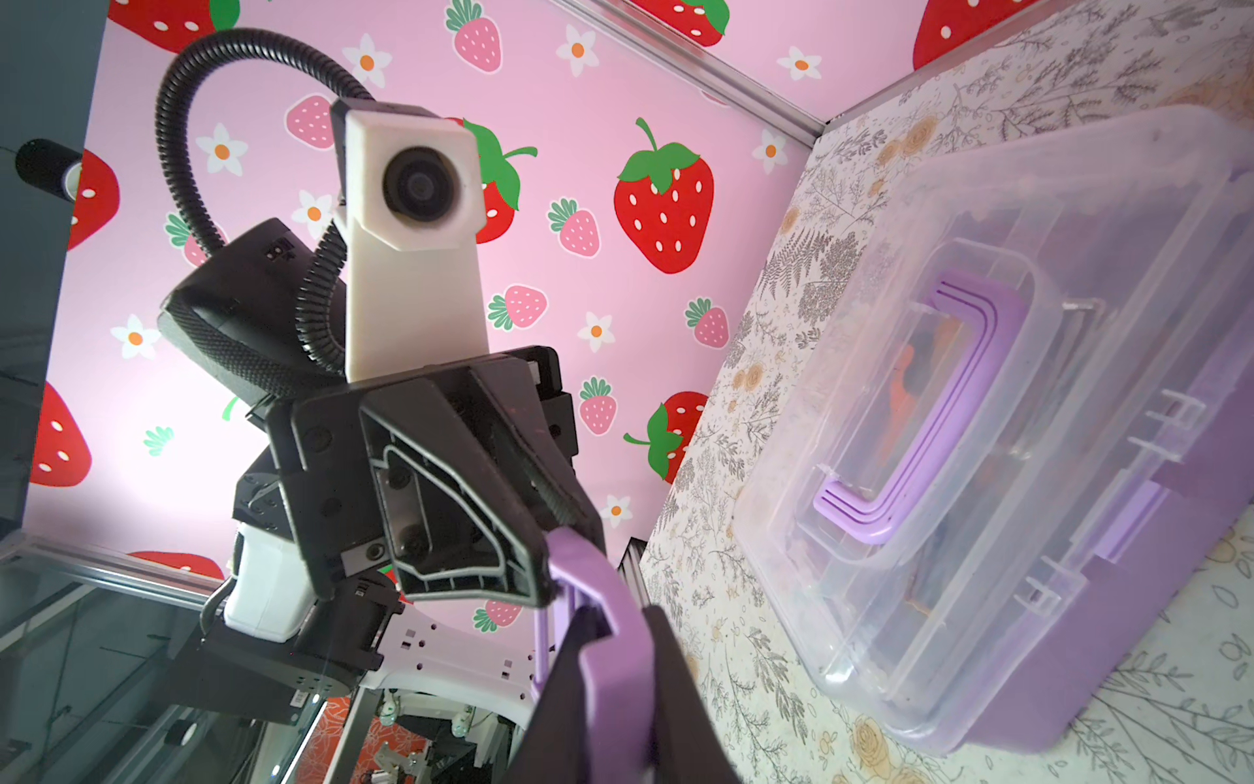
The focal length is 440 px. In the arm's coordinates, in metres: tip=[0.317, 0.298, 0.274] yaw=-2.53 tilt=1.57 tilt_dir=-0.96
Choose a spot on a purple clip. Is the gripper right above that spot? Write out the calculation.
Purple clip: pixel (601, 596)
Going straight down, the gripper lands at: (615, 633)
Gap right in the picture ≈ 0.015 m (measured in the arm's xy plane; from this camera angle, the point appears left of the landing spot)
Gap up in the picture ≈ -0.005 m (measured in the arm's xy plane; from this camera angle, the point appears above the landing spot)
Picture right, in the arm's axes = (cos(yaw), sin(yaw)) = (cos(-2.53), sin(-2.53)) = (-0.819, -0.574)
Picture up, in the arm's axes = (-sin(yaw), cos(yaw)) = (0.574, -0.819)
Move = gap right × picture right + gap up × picture up = 0.015 × (-0.819, -0.574) + (-0.005) × (0.574, -0.819) = (-0.015, -0.005) m
New position = tip + move = (0.317, 0.298) + (-0.015, -0.005) = (0.302, 0.293) m
Length of the move = √((-0.015)² + (-0.005)²) = 0.016 m
Lined up (within 0.02 m)? 0.016 < 0.02, so yes
